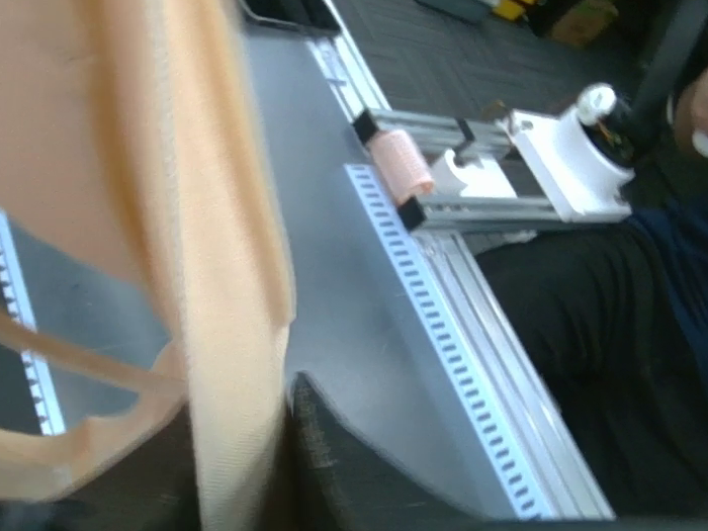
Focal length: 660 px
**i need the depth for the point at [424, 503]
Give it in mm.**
About 81 mm.

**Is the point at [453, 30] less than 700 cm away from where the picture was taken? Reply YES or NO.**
YES

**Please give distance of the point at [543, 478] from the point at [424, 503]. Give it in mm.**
It's about 555 mm.

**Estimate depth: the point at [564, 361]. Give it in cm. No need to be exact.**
That's 86 cm.

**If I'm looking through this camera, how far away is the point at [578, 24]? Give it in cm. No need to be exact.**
438 cm or so.

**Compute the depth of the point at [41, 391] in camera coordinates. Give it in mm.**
About 347 mm from the camera.

